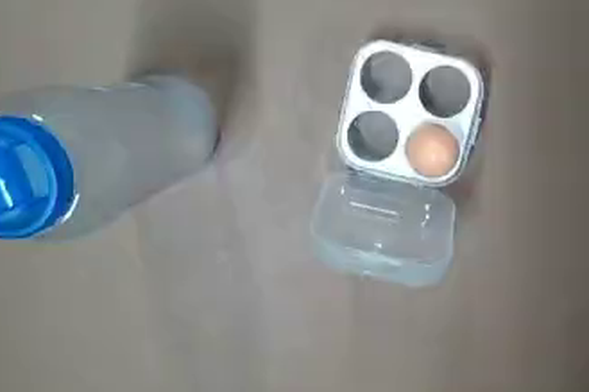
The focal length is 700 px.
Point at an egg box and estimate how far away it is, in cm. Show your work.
Location: (407, 88)
Opposite edges: (343, 99), (478, 128)
Span in the image = √((478 - 343)² + (128 - 99)²) = 138 px
Physical span ≈ 10.9 cm
Distance = focal length × physical span / span in the image = 700 × 10.9 / 138 = 55.3 cm
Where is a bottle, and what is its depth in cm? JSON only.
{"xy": [56, 160], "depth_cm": 35.8}
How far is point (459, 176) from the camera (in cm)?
58.9
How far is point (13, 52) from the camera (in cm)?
57.4
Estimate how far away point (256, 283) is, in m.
0.622
